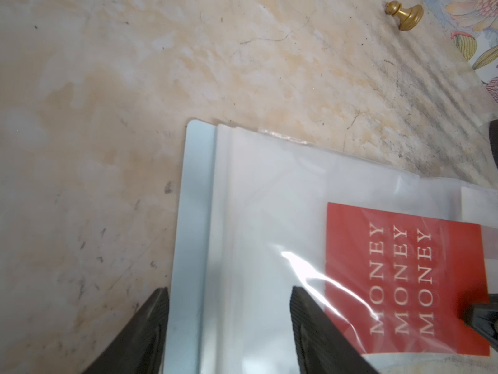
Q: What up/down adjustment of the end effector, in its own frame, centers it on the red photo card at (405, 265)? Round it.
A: down by 3 cm
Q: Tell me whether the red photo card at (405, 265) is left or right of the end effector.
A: right
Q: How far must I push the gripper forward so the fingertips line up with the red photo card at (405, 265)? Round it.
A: roughly 5 cm
